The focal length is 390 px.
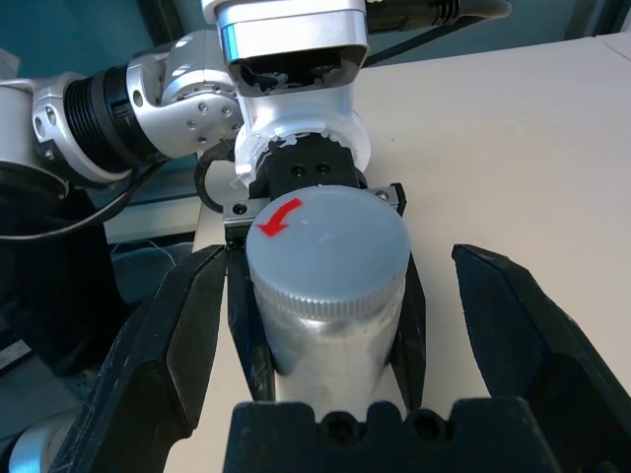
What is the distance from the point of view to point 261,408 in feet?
0.21

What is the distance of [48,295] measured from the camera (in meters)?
0.77

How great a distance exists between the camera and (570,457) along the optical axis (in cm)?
7.1

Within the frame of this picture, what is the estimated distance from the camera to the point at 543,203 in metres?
0.40

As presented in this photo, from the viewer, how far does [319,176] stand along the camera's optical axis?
179 mm

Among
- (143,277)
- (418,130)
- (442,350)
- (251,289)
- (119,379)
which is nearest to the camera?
(119,379)

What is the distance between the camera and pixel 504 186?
16.68 inches

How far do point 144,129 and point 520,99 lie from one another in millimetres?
533

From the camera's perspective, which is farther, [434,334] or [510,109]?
[510,109]

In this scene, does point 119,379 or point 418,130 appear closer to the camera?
point 119,379

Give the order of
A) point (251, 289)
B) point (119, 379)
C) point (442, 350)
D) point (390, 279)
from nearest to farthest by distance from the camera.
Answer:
1. point (119, 379)
2. point (390, 279)
3. point (251, 289)
4. point (442, 350)

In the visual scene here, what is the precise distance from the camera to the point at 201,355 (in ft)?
0.33

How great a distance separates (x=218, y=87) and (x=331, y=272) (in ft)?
0.55

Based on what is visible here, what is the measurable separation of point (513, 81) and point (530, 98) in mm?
61

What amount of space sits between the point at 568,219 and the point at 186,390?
40.6 cm

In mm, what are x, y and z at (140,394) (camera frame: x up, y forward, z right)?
(-32, 78, -34)

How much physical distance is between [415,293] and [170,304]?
4.31 inches

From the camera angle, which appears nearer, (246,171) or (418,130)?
(246,171)

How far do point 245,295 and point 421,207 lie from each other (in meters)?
0.30

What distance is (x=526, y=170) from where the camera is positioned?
0.44 meters

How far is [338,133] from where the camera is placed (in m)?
0.21

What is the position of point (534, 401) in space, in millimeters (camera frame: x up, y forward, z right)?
(-34, 79, 47)

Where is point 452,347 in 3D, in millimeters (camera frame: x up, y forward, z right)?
(-86, 299, 112)
